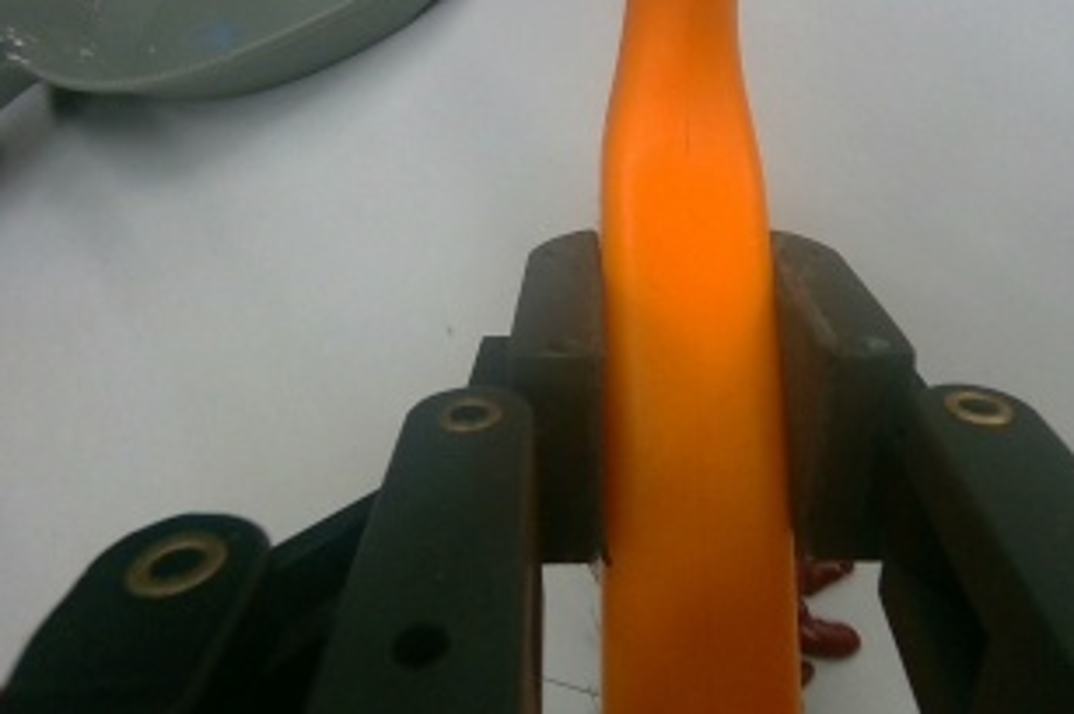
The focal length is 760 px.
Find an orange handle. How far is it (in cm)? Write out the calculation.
Position in the image: (697, 586)
Edge pixels: (606, 304), (771, 304)
Span in the image = 771 − 606 = 165 px
True span ≈ 1.9 cm
Distance = focal length × true span ÷ span in the image = 760 × 1.9 ÷ 165 = 8.8 cm
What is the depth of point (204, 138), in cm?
27.3
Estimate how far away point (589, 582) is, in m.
0.183
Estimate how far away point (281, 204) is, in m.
0.253
